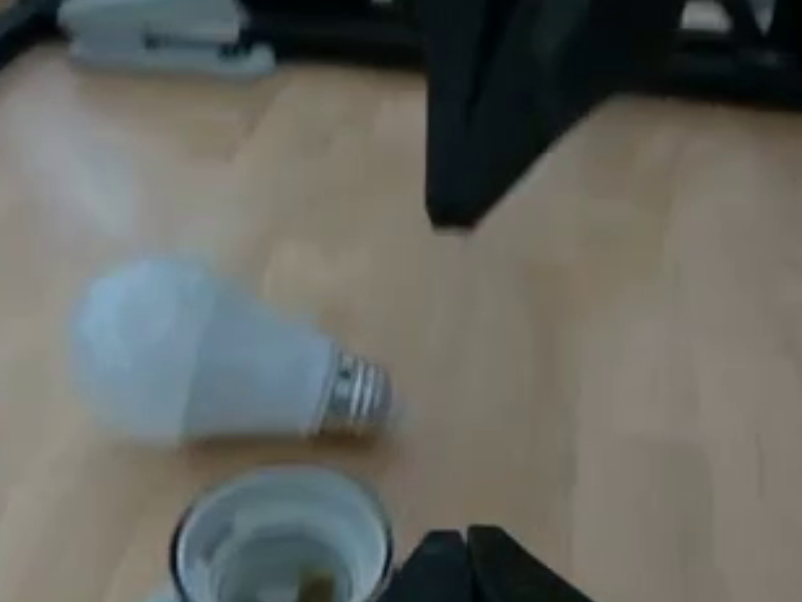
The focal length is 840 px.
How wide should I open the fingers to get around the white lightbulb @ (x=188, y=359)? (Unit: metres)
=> 0.049 metres
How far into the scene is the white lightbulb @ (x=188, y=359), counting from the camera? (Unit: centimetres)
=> 24.5 centimetres
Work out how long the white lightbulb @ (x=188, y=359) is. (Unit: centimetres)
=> 7.8 centimetres
